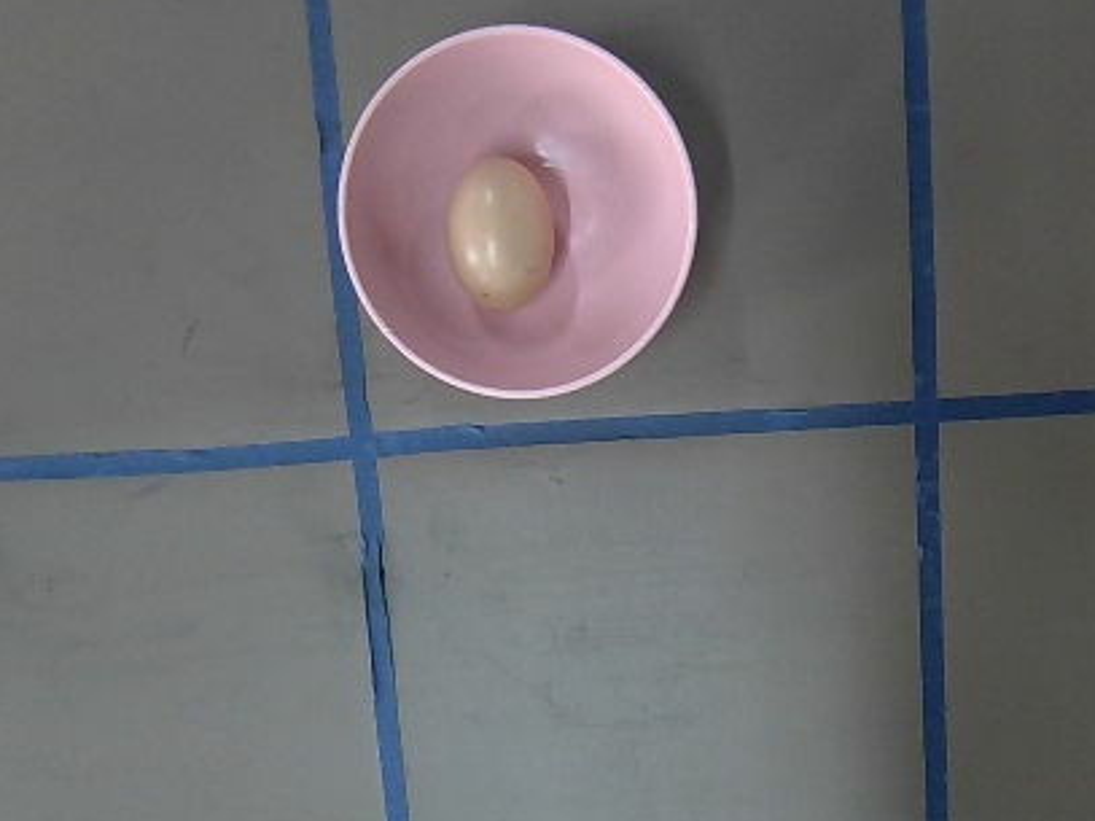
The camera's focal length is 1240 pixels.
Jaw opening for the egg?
4.3 cm
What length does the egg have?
6.0 cm
